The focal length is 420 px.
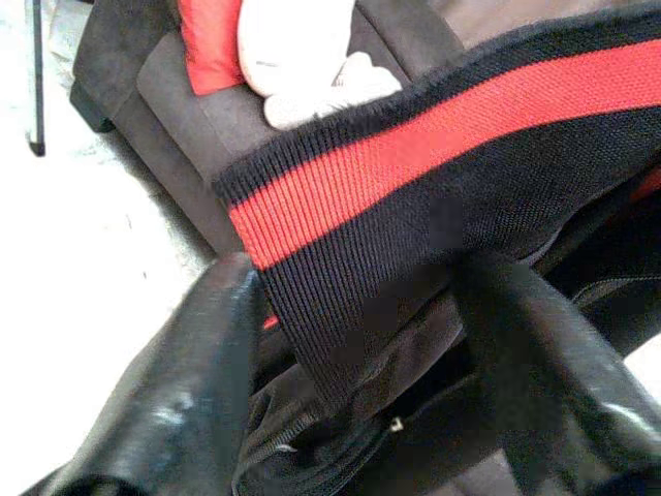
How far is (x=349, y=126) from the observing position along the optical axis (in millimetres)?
78

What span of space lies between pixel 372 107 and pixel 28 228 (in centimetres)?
96.8

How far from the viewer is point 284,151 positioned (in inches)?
2.92

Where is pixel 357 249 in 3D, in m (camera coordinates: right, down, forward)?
(0.005, 0.000, 0.086)

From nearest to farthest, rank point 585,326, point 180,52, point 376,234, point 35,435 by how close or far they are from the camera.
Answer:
point 585,326 → point 376,234 → point 35,435 → point 180,52

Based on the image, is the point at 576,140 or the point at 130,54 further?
the point at 130,54

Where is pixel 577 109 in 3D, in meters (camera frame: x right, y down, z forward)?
(0.051, -0.029, 0.087)

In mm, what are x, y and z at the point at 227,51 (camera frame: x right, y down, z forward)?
(-225, -414, 869)

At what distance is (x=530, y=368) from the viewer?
0.07 metres

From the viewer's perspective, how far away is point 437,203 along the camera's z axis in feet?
0.31

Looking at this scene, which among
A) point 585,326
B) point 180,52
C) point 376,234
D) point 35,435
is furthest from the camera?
point 180,52

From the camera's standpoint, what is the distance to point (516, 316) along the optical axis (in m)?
0.07

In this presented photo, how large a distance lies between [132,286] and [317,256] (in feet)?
3.05

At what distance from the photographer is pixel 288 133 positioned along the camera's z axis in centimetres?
7.4

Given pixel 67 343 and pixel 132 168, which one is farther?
pixel 132 168

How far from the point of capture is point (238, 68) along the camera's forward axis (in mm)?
888

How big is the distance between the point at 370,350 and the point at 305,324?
0.03 metres

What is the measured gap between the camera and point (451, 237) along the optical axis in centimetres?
9.9

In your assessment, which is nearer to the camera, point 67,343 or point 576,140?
point 576,140

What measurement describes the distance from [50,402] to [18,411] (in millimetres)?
47

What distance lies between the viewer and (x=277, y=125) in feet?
3.04

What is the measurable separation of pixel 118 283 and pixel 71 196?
0.730 feet

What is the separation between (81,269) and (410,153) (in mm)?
936
